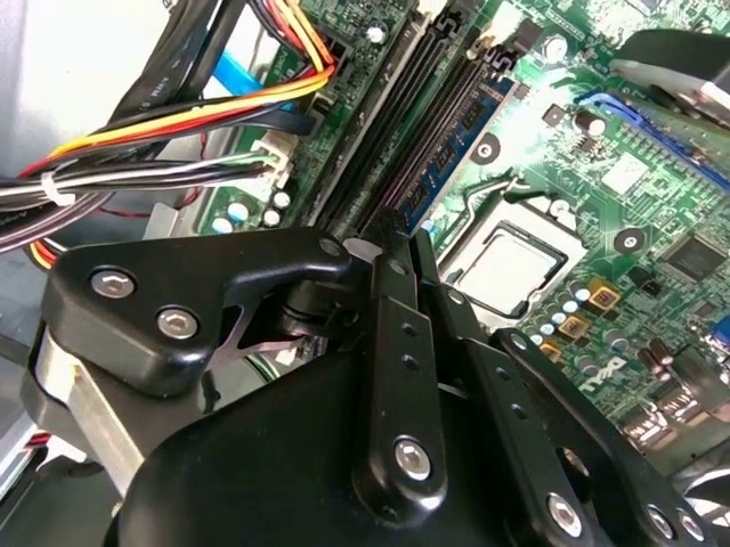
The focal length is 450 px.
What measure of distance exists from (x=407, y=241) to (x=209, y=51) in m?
0.082

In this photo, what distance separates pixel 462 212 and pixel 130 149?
0.387 ft

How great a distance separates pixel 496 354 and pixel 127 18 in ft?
0.570

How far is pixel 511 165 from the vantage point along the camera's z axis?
0.170m

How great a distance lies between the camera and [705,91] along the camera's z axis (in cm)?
9.3

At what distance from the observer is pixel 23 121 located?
0.611ft

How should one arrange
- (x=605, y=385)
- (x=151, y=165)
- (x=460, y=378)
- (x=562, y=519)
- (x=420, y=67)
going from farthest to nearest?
1. (x=605, y=385)
2. (x=420, y=67)
3. (x=151, y=165)
4. (x=460, y=378)
5. (x=562, y=519)

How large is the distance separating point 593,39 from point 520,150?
0.041 m

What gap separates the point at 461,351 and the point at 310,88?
8.3 cm

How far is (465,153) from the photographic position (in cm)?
15.2

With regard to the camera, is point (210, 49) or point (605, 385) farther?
point (605, 385)

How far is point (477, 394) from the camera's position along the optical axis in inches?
3.55

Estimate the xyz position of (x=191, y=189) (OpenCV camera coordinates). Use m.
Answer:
(-0.072, -0.034, 0.189)

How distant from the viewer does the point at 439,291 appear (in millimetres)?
136

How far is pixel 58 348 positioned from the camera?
0.073 meters

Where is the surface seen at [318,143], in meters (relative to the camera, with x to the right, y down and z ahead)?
(-0.016, -0.047, 0.166)

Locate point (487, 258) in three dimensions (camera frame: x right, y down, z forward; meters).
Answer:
(0.051, -0.005, 0.186)

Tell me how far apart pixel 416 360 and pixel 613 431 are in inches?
2.02

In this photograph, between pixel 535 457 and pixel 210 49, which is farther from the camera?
pixel 210 49

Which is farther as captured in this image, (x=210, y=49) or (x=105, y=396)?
(x=210, y=49)

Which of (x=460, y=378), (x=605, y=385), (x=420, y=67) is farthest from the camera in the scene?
(x=605, y=385)

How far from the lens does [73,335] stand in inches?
2.80

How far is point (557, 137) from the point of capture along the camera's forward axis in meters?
0.164
